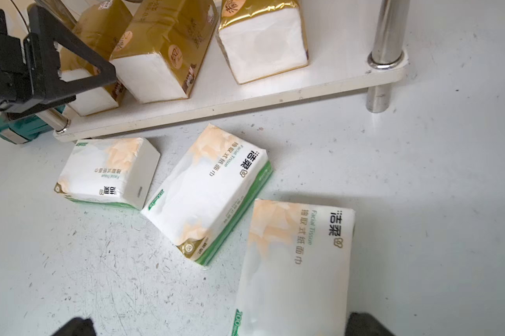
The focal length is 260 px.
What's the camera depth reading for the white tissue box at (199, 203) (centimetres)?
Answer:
28.6
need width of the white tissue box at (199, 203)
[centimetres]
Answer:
13.1
